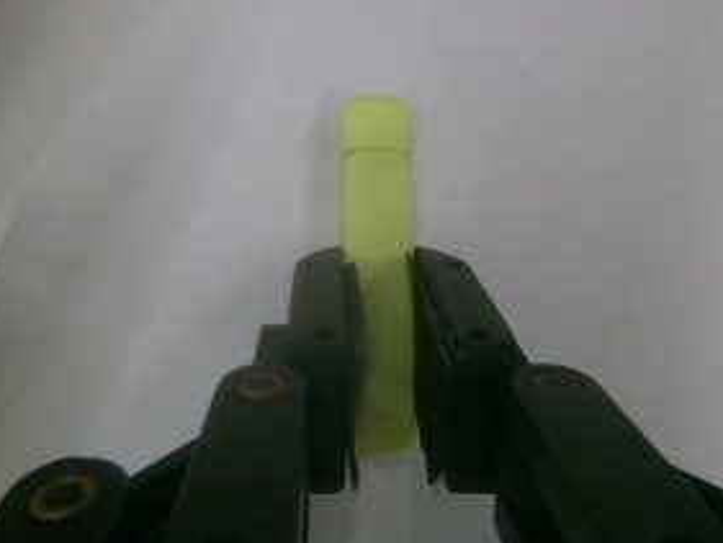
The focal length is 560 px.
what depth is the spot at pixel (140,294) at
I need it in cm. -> 11.0 centimeters.
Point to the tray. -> Not in frame.
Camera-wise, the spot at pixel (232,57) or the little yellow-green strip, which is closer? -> The little yellow-green strip.
